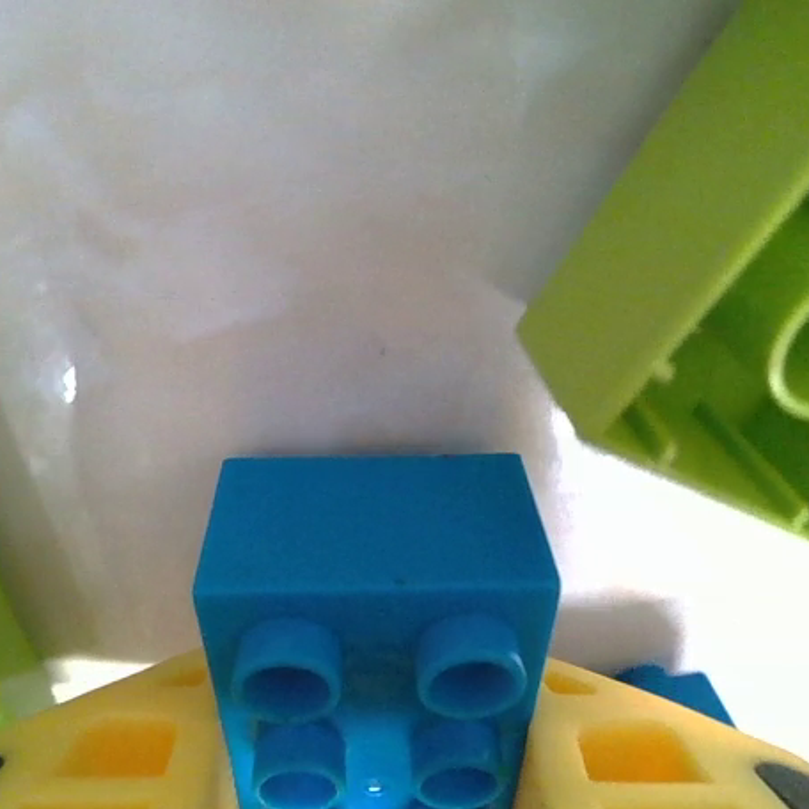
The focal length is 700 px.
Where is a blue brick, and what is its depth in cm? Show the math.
Pixel: (378, 593)
Endpoints: (206, 652), (545, 652)
Size in the image = 545 - 206 = 339 px
Real size ≈ 3.1 cm
Depth = focal length · real size / size in the image = 700 · 3.1 / 339 = 6.4 cm
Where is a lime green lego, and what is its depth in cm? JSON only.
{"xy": [737, 332], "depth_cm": 5.3}
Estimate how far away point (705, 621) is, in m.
0.104
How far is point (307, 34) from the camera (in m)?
0.055
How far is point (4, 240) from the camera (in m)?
0.062
